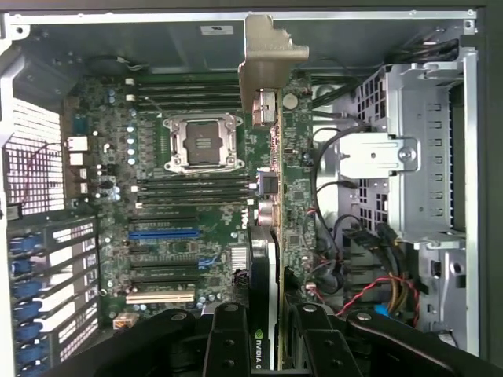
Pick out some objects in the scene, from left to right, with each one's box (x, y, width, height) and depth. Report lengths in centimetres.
green motherboard: [64, 74, 251, 249]; 40.5 cm
blue PCIe slot: [129, 229, 71, 11]; 40.2 cm
black RAM slot: [130, 275, 70, 10]; 40.6 cm
black RAM slot: [130, 260, 67, 9]; 40.4 cm
black RAM slot: [137, 174, 113, 11]; 40.0 cm
black RAM slot: [137, 101, 104, 11]; 40.0 cm
black RAM slot: [138, 80, 101, 11]; 39.2 cm
black RAM slot: [138, 189, 112, 10]; 40.1 cm
black RAM slot: [139, 86, 101, 12]; 39.4 cm
black RAM slot: [139, 196, 110, 10]; 40.2 cm
black RAM slot: [139, 91, 101, 11]; 39.7 cm
black RAM slot: [141, 181, 107, 11]; 40.1 cm
black cable: [310, 119, 60, 133]; 34.7 cm
black cable: [312, 111, 32, 8]; 42.0 cm
black cable: [317, 181, 41, 12]; 42.1 cm

